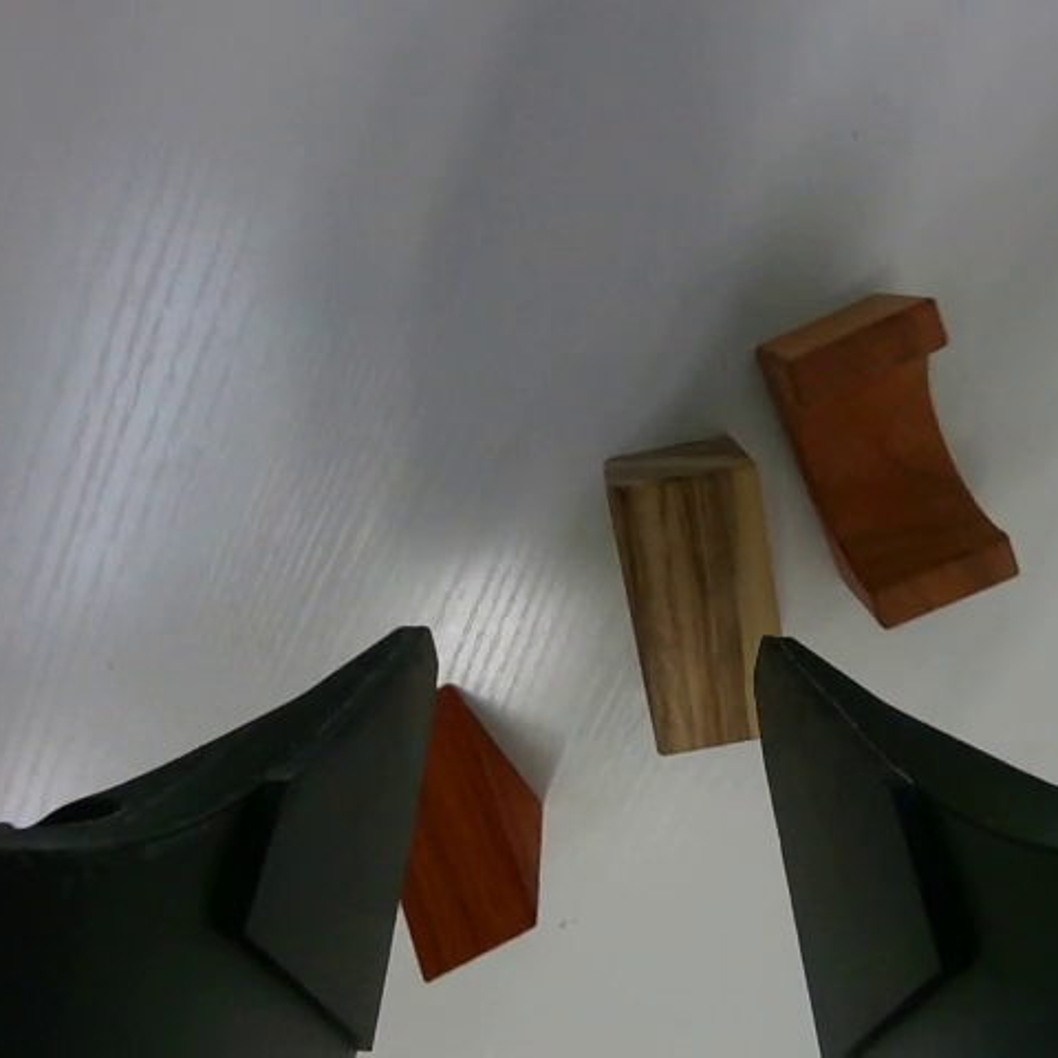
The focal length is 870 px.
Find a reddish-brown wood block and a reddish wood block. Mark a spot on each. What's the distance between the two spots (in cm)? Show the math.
Reddish-brown wood block: pixel (911, 538), depth ≈ 17.9 cm
Reddish wood block: pixel (477, 854), depth ≈ 19.1 cm
Gap across the image ≈ 11.5 cm
Depth gap = 19.1 − 17.9 = 1.2 cm
Distance = √(gap across the image² + depth gap²) = √(11.5² + 1.2²) = 11.6 cm
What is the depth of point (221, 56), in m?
0.166
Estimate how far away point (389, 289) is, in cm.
18.0
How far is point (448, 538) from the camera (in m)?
0.197
